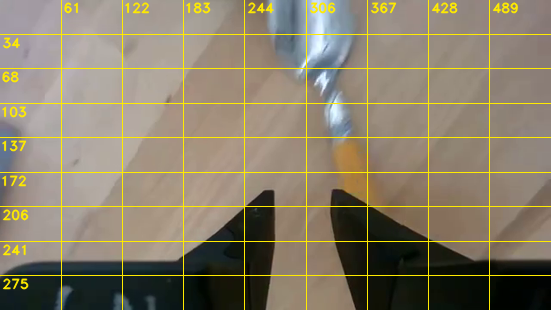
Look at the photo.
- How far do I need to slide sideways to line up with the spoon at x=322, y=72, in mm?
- Right 15 mm
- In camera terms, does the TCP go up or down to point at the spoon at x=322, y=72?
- Up
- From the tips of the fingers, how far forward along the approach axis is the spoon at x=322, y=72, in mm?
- 66 mm
